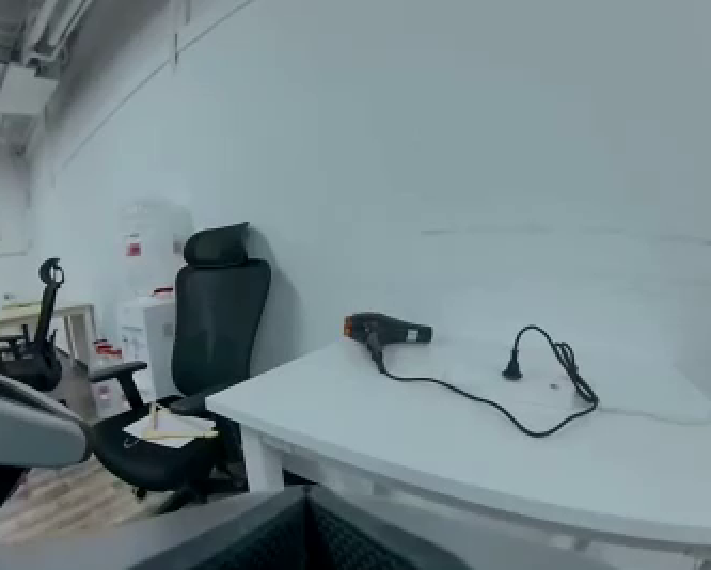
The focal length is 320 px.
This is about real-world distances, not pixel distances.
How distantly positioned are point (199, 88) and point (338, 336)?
1349 mm

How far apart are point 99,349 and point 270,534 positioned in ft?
7.830

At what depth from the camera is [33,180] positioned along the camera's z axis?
131.01 inches

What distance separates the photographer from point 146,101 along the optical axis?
1.605 metres

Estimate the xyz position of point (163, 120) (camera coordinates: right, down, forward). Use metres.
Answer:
(-1.011, -0.934, 1.515)

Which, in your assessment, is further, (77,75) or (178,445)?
(77,75)

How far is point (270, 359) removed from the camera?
125.1cm

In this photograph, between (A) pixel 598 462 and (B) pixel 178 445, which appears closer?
(A) pixel 598 462

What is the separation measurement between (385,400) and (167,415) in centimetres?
95.6

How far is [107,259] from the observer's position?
198.7cm

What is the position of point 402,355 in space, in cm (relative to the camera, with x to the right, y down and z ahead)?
(11.8, 17.1, 78.0)

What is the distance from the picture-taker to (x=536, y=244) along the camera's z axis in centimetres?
79.2

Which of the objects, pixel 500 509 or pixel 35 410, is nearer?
pixel 35 410

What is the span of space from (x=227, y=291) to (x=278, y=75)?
0.857 m

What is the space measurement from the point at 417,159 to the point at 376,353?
576 millimetres

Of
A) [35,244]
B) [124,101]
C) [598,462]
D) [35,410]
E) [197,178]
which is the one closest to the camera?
[35,410]

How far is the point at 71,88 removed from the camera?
237.0 centimetres

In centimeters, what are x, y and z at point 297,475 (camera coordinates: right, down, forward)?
(-21.5, 74.2, 110.8)

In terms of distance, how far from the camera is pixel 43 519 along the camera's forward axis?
77.2 cm

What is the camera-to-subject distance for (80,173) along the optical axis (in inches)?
87.08

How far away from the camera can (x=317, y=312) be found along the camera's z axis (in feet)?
3.689

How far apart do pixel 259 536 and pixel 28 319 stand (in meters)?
3.244

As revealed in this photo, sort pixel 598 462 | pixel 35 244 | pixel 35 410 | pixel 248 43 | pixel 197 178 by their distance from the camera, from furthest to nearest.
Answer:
pixel 35 244 > pixel 197 178 > pixel 248 43 > pixel 598 462 > pixel 35 410
